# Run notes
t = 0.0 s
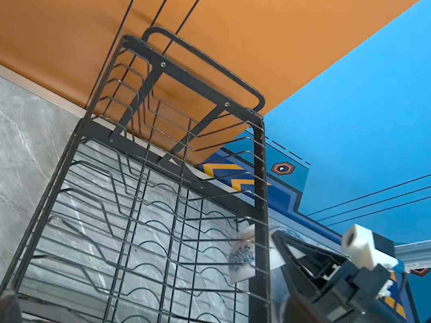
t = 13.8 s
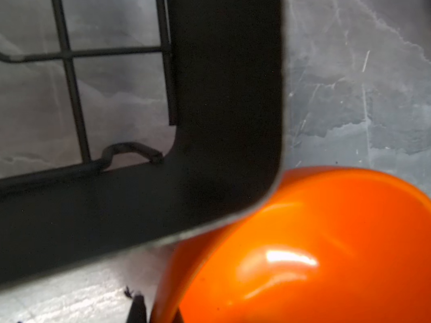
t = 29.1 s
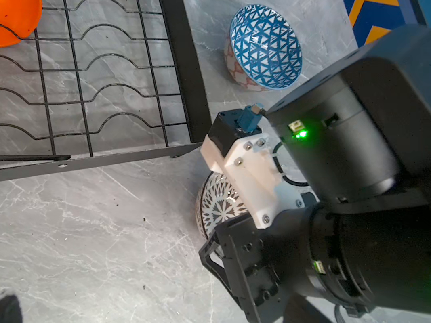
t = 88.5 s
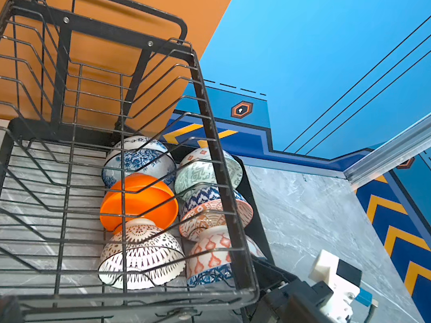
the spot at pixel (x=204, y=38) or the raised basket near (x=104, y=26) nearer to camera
the raised basket near (x=104, y=26)
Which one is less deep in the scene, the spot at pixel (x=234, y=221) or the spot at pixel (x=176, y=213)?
the spot at pixel (x=234, y=221)
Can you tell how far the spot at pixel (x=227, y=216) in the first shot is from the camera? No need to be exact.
60 cm
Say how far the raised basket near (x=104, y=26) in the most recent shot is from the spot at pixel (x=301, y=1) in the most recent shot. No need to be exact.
29 cm
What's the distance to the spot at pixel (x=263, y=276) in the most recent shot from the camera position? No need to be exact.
34 cm
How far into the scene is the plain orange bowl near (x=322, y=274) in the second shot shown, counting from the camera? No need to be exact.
14 cm
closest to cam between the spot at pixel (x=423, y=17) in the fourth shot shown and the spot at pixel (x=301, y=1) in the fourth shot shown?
the spot at pixel (x=301, y=1) in the fourth shot shown
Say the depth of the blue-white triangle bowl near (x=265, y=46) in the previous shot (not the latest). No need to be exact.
44 cm
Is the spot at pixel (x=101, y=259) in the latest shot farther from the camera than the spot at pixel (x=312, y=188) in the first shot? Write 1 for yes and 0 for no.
0
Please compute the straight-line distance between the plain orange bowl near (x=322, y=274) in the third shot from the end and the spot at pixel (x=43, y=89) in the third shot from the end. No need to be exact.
14 cm
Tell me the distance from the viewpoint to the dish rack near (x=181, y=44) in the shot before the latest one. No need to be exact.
33 cm
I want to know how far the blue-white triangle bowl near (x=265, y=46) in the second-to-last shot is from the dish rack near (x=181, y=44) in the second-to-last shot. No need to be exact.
16 cm
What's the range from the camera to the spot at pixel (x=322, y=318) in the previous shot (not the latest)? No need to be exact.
9 cm
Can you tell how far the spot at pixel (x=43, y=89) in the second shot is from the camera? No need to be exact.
9 cm
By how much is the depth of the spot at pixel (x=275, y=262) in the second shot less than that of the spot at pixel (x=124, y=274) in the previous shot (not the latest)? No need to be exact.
15 cm
